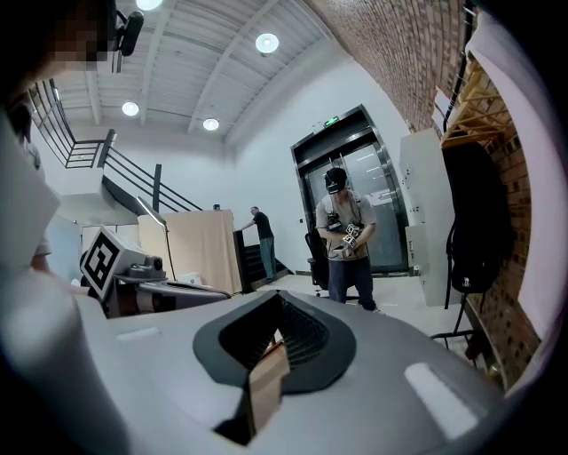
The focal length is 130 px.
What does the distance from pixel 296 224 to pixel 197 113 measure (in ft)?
14.943

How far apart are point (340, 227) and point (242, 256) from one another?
2.064 meters

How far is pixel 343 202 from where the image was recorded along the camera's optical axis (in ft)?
3.691

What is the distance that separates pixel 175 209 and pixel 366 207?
3.764m

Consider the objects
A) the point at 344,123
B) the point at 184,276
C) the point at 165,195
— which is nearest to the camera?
the point at 184,276

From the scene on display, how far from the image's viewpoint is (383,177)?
6.489 ft

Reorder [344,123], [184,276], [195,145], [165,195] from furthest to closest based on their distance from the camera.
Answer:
[195,145]
[165,195]
[344,123]
[184,276]

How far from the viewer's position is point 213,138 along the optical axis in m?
4.096

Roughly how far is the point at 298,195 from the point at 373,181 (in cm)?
159.0

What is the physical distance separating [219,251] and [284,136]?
318.5 centimetres

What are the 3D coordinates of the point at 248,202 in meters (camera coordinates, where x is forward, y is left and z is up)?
(4.138, 1.037, 0.742)

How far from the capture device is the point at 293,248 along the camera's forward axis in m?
3.228

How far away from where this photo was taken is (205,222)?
93.52 inches

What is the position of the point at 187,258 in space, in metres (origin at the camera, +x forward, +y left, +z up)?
(2.090, 1.697, -0.592)

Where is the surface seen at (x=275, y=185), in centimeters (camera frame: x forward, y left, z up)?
(343.7, 15.8, 106.3)

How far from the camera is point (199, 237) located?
7.452 feet

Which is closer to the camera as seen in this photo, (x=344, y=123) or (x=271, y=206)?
(x=344, y=123)

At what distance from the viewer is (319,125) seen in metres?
2.460

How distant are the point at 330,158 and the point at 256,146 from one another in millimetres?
2472

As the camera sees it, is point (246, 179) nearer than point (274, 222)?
No

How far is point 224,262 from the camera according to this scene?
246.2cm

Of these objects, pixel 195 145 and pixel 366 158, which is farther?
pixel 195 145

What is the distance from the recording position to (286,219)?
3302 mm
